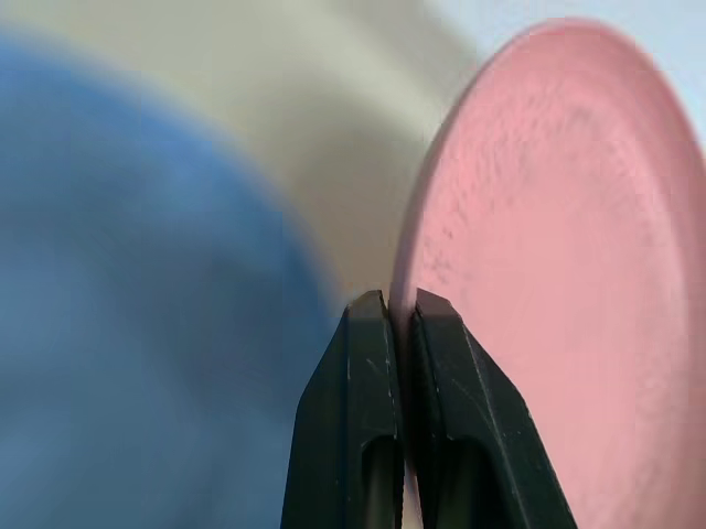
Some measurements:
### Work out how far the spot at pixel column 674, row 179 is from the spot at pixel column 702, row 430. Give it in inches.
4.4 in

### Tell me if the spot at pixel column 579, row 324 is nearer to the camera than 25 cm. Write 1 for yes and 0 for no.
1

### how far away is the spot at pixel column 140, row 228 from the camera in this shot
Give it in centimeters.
13.2 cm

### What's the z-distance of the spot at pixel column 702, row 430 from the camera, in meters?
0.187 m

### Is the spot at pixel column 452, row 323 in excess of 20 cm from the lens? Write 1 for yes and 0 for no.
0

